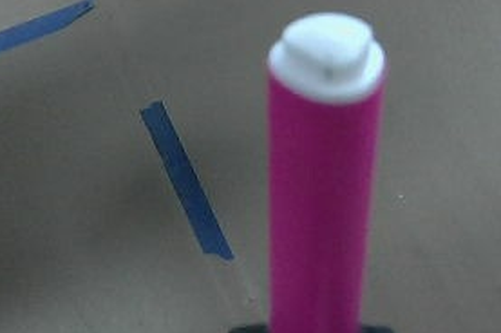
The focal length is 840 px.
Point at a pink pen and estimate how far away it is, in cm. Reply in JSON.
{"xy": [328, 62], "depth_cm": 10.8}
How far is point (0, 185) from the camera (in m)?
0.336
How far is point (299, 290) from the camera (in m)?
0.131
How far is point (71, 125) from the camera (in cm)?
34.8
